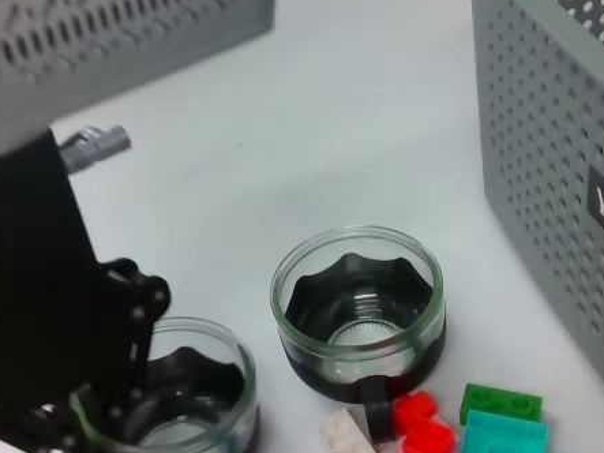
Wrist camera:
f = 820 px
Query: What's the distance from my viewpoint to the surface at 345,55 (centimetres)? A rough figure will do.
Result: about 59 centimetres
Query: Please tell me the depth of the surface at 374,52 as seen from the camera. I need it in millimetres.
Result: about 584 millimetres
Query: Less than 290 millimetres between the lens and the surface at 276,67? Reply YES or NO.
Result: NO
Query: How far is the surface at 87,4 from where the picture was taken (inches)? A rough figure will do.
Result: about 8 inches
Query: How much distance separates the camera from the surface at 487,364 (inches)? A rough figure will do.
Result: about 15 inches
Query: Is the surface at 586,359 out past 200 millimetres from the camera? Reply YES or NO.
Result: YES
